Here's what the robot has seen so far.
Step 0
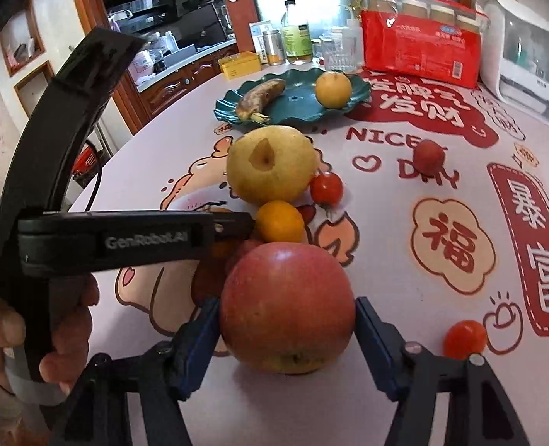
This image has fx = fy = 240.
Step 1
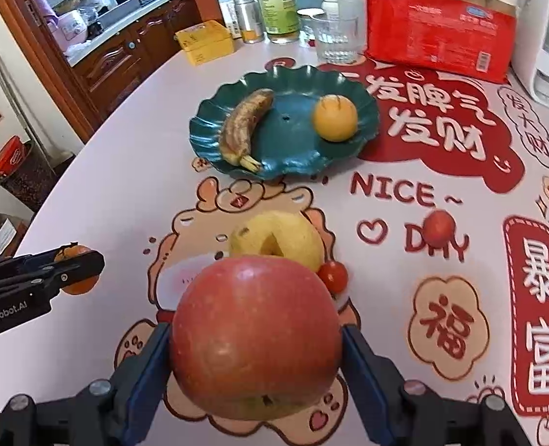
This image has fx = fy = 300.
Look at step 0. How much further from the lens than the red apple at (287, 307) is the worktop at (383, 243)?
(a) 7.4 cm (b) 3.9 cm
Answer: a
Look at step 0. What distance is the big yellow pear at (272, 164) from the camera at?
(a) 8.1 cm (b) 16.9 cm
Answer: b
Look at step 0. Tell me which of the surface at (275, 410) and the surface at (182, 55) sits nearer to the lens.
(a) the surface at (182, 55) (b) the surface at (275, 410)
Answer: b
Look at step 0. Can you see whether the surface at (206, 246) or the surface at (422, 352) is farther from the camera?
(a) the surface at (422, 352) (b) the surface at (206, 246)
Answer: b
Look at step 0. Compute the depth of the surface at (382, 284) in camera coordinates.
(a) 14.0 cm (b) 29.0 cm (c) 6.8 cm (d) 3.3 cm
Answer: a
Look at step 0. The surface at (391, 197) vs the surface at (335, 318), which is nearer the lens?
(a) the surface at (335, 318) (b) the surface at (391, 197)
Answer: a
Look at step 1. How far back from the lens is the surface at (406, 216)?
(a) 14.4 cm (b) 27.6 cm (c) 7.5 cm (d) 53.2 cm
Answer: b
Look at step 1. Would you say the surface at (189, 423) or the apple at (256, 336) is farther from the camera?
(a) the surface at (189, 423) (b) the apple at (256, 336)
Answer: a
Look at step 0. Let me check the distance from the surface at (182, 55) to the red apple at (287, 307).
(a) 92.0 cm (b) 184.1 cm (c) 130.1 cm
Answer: b
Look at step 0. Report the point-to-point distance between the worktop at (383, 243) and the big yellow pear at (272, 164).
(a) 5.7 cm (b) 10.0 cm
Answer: b
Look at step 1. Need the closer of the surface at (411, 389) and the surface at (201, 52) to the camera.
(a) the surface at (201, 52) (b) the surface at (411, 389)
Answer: b
